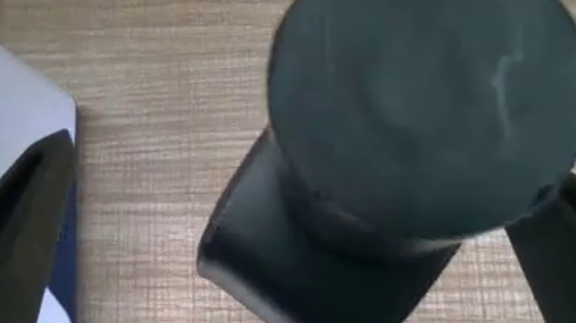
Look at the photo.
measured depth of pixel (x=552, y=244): 10.1 centimetres.
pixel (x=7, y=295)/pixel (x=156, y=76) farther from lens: Pixel (x=156, y=76).
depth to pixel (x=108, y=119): 20.3 centimetres.
